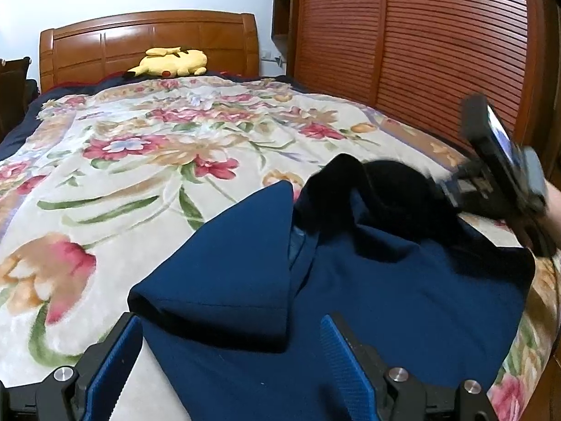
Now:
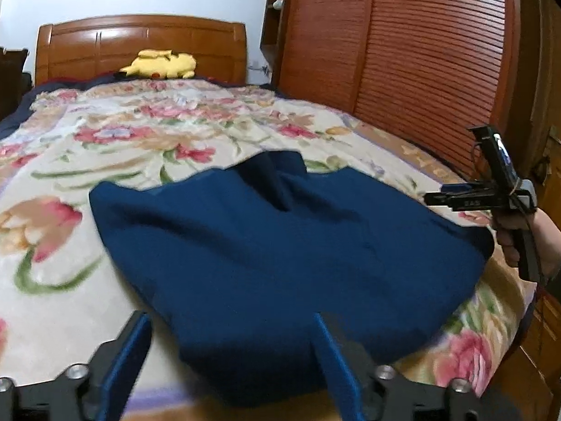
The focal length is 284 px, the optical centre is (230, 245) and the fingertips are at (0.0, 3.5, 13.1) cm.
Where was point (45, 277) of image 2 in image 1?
[62, 344]
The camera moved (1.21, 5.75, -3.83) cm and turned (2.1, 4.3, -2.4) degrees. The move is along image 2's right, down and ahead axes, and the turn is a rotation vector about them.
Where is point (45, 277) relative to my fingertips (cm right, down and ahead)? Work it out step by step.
Match in image 1: (62, 344)
Lens distortion: too large to triangulate
Depth ~ 22.8 cm
Right of the camera ~ -17.6 cm
Down from the camera ~ 3.0 cm
Offset = (right, down, depth) - fingertips = (-17.6, 3.0, 22.8) - (0.0, 3.5, 13.1) = (-17.6, -0.5, 9.7) cm
If I closed now, would that point be between the fingertips? no
